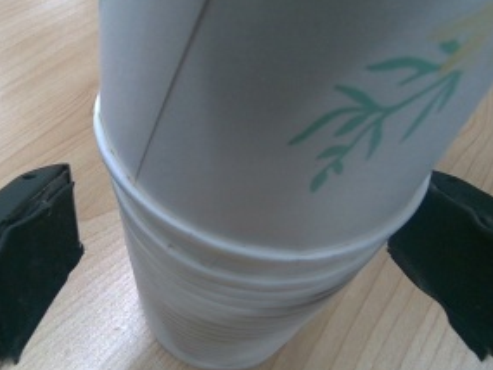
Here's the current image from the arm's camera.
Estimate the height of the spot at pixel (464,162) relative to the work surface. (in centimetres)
Around 0.0cm.
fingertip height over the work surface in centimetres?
Around 7.1cm.
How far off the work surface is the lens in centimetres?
Around 16.6cm.
